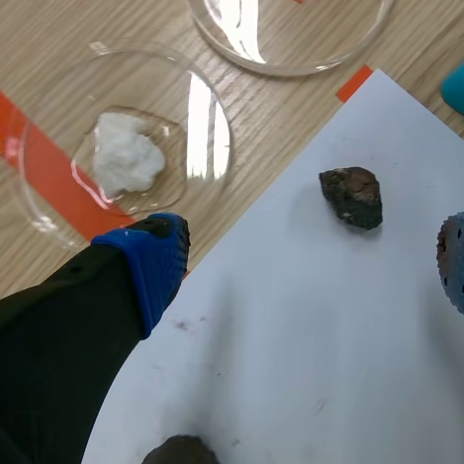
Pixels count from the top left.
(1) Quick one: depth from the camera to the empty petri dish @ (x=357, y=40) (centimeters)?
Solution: Around 16.7 centimeters.
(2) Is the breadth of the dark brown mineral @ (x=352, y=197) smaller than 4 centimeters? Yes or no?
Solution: Yes.
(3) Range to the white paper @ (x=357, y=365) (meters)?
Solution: Around 0.153 meters.
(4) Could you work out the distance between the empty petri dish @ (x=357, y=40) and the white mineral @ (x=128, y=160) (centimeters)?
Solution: Around 10.9 centimeters.
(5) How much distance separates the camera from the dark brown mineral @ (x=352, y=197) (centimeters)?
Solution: Around 14.0 centimeters.
